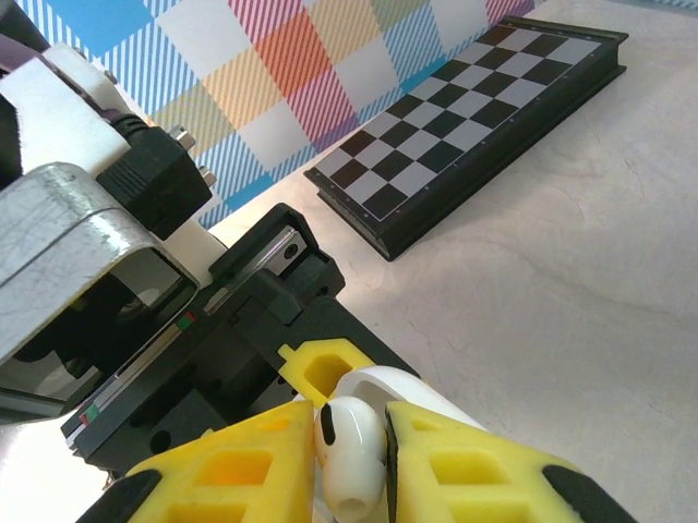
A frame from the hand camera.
Relative to the camera, the spot at pixel (395, 452) sits at a depth of 7.4 cm.
The z-distance from the camera to the spot at pixel (272, 70) is 61.3 cm.
In this photo, of the spot at pixel (287, 144) and the spot at pixel (560, 81), the one closer to the camera is the spot at pixel (560, 81).
The spot at pixel (166, 100) is at a depth of 58.4 cm.
Taking depth into account, the spot at pixel (560, 81) and the spot at pixel (546, 410) are 35.1 cm apart.
The distance between the camera and the spot at pixel (616, 260) comes out to 36.1 cm.
Along the camera's viewing axis, the spot at pixel (546, 410) is 31.7 cm out.
